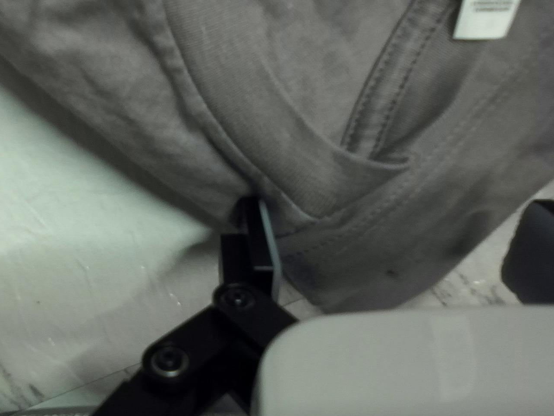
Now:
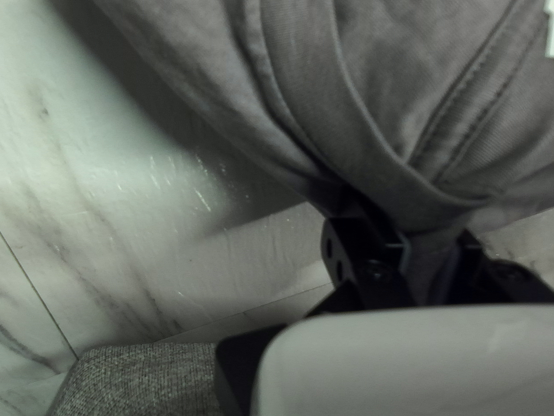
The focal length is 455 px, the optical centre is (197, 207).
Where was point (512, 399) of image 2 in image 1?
on the gripper
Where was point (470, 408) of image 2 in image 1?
on the gripper
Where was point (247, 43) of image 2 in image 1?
moved
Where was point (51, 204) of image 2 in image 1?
out of view
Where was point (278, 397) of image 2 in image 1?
on the gripper
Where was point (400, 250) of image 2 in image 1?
on the gripper
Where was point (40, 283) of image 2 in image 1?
out of view
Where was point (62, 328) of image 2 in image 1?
out of view
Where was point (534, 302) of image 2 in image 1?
on the gripper
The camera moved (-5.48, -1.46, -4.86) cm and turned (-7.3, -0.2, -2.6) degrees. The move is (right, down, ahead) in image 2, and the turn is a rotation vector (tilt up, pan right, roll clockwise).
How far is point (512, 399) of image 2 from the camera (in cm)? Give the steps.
In image 1: it moves with the camera, so can't triangulate
Estimated depth ≈ 6.5 cm
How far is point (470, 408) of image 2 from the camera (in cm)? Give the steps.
In image 1: it moves with the camera, so can't triangulate
Estimated depth ≈ 6.4 cm
